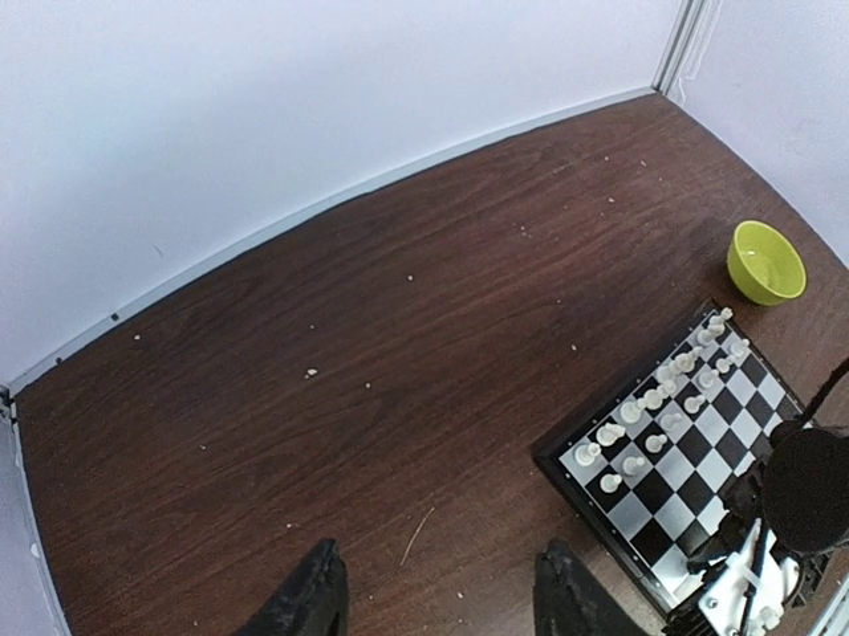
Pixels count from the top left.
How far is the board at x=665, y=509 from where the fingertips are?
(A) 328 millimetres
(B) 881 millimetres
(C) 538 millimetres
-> A
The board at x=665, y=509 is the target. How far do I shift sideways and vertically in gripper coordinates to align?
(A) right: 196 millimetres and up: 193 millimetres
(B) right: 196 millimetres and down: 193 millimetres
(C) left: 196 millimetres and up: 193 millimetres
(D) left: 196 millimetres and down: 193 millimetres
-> B
